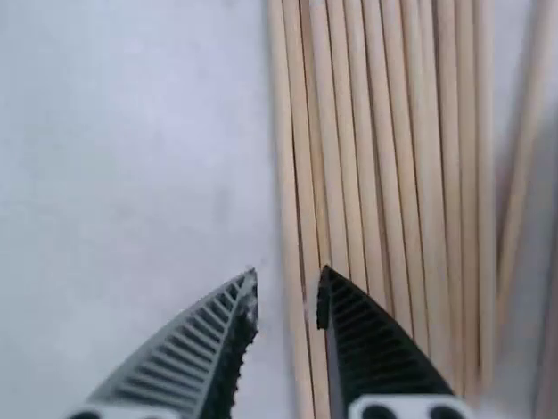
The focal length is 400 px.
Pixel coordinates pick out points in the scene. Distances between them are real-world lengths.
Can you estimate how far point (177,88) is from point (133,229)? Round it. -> about 6 cm
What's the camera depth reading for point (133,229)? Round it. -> about 16 cm
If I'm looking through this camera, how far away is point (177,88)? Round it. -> about 15 cm
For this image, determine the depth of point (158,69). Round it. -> about 15 cm
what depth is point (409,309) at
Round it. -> about 15 cm
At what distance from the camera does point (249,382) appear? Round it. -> about 16 cm
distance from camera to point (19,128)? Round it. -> about 16 cm
